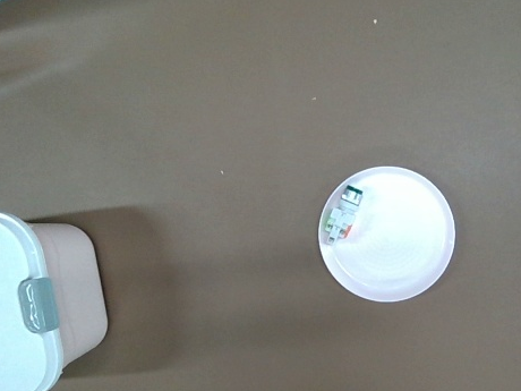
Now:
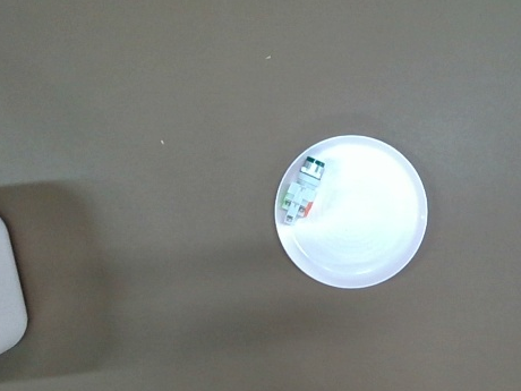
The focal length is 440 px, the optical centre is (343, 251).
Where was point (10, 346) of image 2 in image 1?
[94, 346]
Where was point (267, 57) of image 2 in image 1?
[313, 98]
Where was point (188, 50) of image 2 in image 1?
[245, 94]
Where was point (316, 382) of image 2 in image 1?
[353, 385]
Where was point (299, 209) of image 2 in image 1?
[340, 231]
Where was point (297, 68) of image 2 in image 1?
[339, 107]
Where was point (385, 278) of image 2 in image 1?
[417, 293]
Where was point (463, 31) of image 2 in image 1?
[488, 72]
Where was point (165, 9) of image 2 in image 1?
[227, 60]
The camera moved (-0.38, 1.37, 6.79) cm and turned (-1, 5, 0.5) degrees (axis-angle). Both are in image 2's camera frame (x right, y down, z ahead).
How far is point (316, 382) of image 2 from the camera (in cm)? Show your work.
In image 1: (353, 385)
Lens distortion: small
Without the rotation = (353, 385) rotated by (1, -5, -0.5) degrees = (316, 377)
Parallax in y = 377 - 382 = -5 px, too small to triangulate
Depth ≈ 57.8 cm
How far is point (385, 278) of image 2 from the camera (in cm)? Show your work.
In image 1: (417, 293)
Lens distortion: small
Without the rotation = (417, 293) rotated by (1, -5, -0.5) degrees = (378, 284)
Parallax in x = 378 - 385 = -7 px, too small to triangulate
Depth ≈ 54.3 cm
